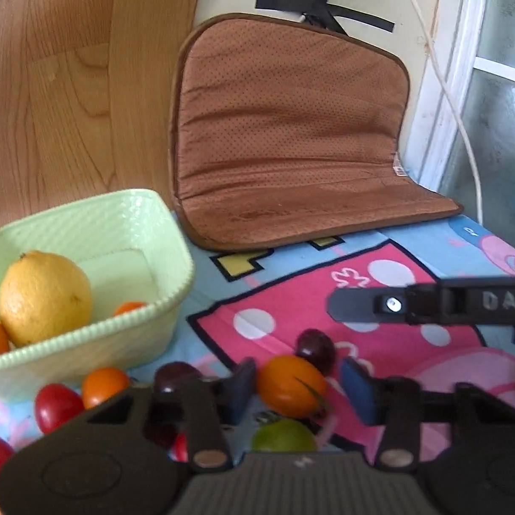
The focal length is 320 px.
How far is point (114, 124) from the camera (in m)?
0.256
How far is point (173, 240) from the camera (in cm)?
17.2
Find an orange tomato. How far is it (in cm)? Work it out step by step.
Pixel: (289, 384)
Edge pixels: (257, 375), (323, 396)
Span in pixels = √((323 − 257)² + (396 − 375)²) = 69 px
Real span ≈ 3.2 cm
Depth = focal length × real span ÷ span in pixels = 320 × 3.2 ÷ 69 = 14.8 cm
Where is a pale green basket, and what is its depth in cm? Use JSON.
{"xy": [125, 237], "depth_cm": 23.9}
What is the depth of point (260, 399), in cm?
15.4
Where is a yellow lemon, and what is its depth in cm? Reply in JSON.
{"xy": [45, 300], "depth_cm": 12.3}
